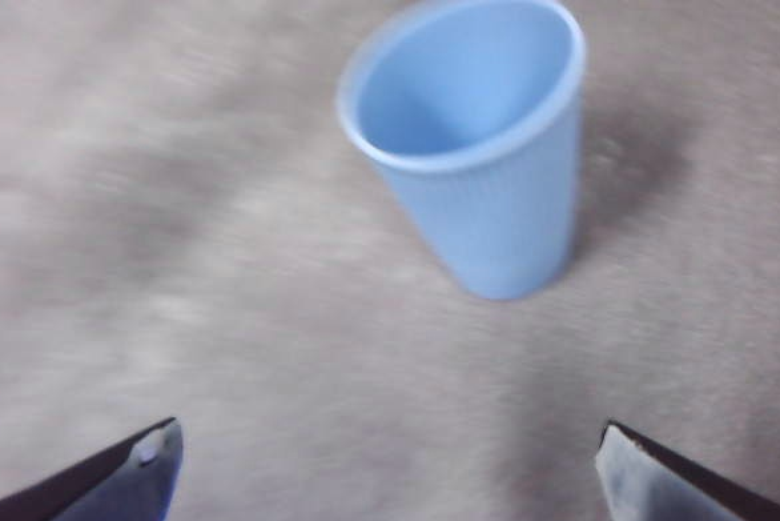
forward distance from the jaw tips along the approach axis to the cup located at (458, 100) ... 149 mm
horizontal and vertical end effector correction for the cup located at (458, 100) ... Right 27 mm; up 66 mm
